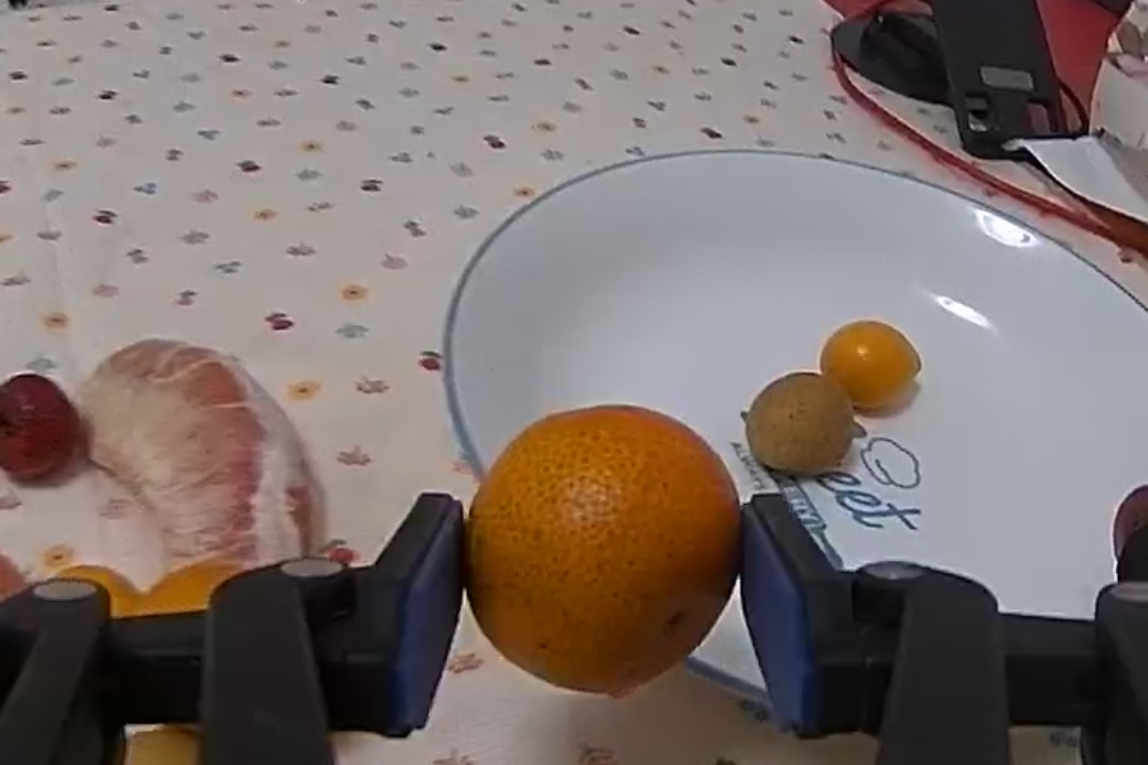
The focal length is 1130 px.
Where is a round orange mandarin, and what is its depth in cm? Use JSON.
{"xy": [605, 548], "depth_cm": 13.7}
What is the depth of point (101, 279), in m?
0.312
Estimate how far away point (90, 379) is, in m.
0.266
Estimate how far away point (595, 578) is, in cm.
13.7
